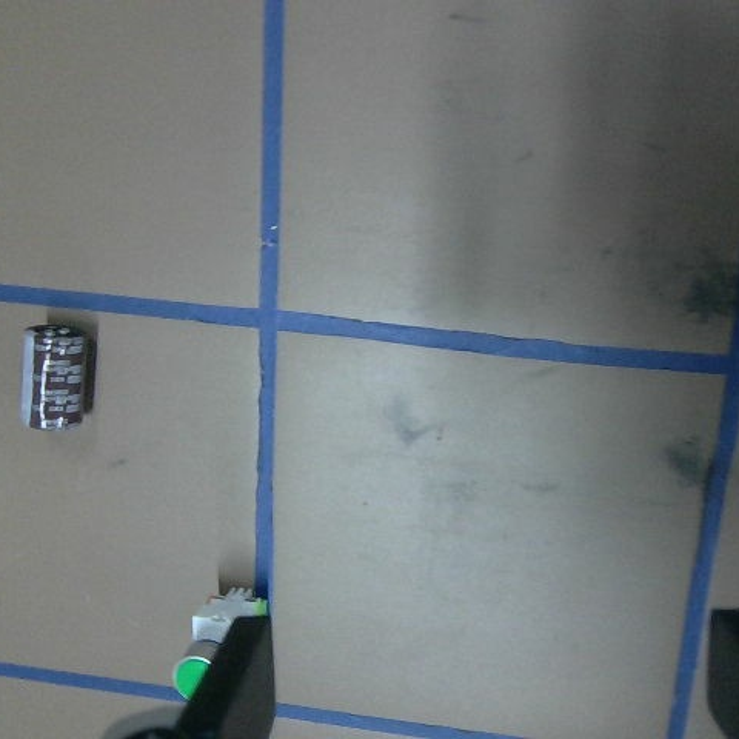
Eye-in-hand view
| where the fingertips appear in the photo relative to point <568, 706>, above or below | Above. |
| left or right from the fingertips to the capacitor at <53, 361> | Left. |
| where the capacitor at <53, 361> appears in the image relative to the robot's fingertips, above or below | Above. |
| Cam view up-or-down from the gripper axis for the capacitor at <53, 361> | Up. |
